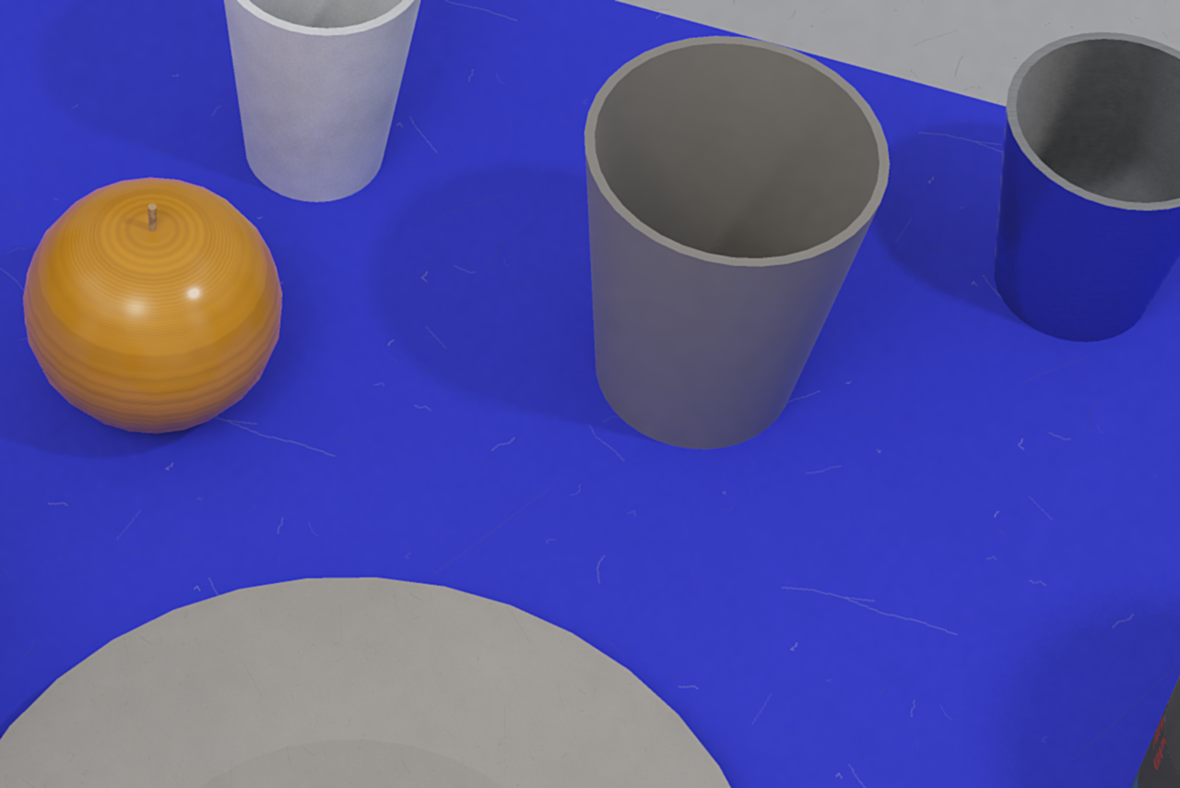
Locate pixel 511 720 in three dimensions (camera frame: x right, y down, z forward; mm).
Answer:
(-23, 96, 980)

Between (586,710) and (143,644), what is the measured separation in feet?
0.432

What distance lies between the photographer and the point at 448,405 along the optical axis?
1061 mm

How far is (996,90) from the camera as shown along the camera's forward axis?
209.2 centimetres

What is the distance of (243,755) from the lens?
97.0 cm

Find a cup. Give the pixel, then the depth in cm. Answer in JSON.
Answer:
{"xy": [725, 189], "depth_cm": 106.2}

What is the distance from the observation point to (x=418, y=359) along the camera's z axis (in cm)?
107.1

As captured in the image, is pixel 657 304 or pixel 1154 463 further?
pixel 1154 463

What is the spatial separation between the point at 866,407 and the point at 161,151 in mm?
250

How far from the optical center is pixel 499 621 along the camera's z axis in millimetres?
996

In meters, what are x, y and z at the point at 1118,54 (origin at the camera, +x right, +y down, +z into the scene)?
(0.172, -0.110, 1.081)

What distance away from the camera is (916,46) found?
2.109m

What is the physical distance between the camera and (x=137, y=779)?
37.69 inches

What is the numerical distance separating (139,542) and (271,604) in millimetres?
53

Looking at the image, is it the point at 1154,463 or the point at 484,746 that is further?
the point at 1154,463

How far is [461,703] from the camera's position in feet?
3.223

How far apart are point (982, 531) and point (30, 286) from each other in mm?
306

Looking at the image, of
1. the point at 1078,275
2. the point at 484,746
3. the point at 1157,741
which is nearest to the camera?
the point at 1157,741
